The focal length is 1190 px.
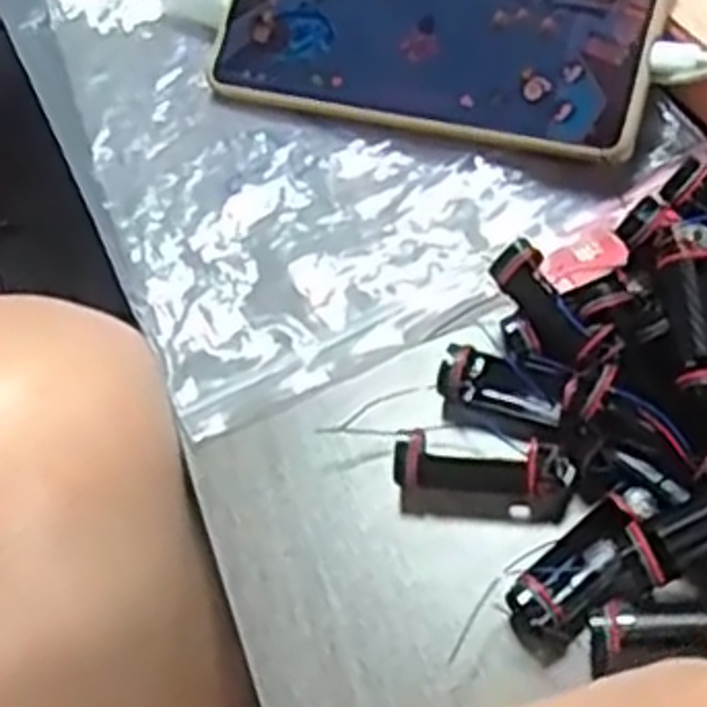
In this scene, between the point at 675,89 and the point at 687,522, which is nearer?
the point at 687,522

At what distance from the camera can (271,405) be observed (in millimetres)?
375

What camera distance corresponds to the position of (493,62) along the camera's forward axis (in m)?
0.405

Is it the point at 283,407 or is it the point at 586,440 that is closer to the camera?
the point at 586,440

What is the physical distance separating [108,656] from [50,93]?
237 mm

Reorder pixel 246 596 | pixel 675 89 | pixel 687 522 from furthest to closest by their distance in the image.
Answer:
pixel 675 89, pixel 246 596, pixel 687 522

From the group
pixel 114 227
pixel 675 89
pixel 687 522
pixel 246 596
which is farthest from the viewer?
pixel 114 227

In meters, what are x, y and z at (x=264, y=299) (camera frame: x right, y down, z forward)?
(-0.029, -0.018, 0.396)

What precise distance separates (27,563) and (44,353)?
0.063 metres

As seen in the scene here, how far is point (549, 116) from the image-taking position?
395mm

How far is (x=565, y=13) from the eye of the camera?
399 mm

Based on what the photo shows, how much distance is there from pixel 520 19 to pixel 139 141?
0.147m

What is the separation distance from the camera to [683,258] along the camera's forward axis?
32.4cm

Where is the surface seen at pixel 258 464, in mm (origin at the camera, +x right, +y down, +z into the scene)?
(-28, 33, 365)

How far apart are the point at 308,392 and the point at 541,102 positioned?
0.415 feet

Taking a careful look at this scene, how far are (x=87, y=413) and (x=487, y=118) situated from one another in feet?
0.550

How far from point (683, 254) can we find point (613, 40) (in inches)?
4.12

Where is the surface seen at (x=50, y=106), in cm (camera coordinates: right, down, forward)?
(-11.6, -9.5, 46.2)

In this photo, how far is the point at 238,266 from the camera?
40.3 centimetres

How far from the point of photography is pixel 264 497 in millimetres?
359

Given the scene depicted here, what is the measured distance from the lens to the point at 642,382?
0.330 metres

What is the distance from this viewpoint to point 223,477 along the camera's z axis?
1.197ft

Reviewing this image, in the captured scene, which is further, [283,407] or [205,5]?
[205,5]
